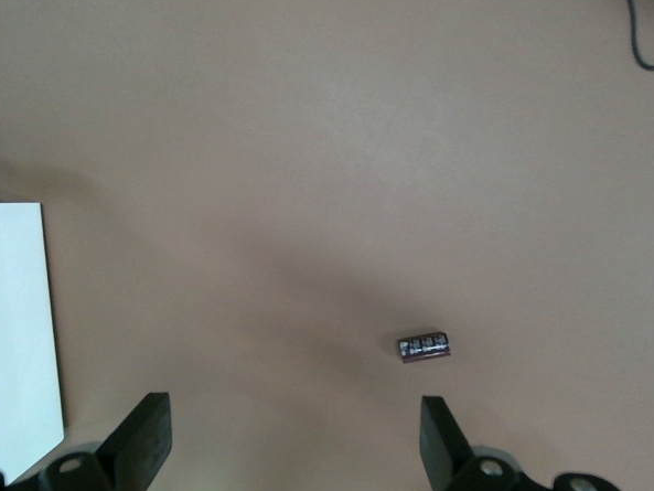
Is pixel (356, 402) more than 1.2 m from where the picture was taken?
no
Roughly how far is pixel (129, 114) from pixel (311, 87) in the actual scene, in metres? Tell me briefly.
Close to 0.244 m.
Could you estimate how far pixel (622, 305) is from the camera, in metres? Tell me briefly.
0.531 m.
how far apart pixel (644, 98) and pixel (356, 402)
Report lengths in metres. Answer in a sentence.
That's roughly 0.518 m.
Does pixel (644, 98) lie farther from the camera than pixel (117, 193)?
no
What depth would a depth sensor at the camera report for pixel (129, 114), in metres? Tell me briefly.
About 0.562 m.
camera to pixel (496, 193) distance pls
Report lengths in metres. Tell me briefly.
Close to 0.529 m.
